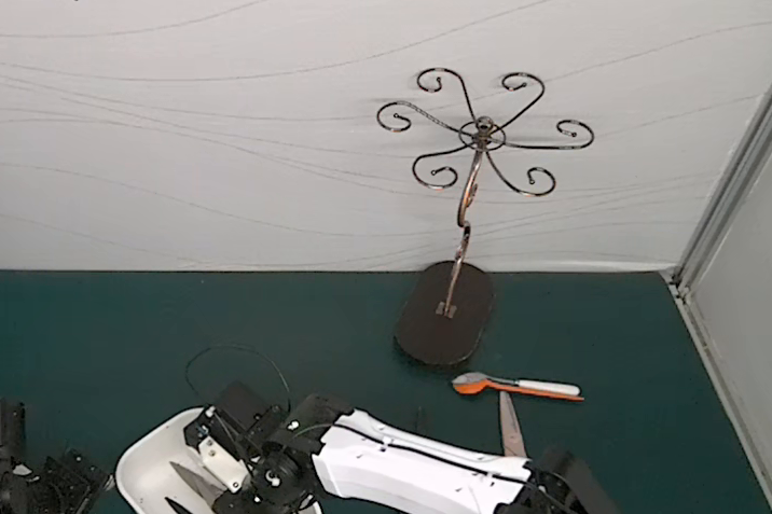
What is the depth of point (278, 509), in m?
0.807
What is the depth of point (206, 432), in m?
0.772
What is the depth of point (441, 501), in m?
0.589
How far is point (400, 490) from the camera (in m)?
0.633
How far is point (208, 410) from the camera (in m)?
0.753
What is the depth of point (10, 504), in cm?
66.4
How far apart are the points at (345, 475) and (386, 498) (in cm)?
3.8
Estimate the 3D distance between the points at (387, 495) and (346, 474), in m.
0.039
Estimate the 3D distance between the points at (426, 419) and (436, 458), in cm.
46.2
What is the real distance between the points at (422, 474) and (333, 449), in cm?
8.5
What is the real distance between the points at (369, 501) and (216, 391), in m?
0.188
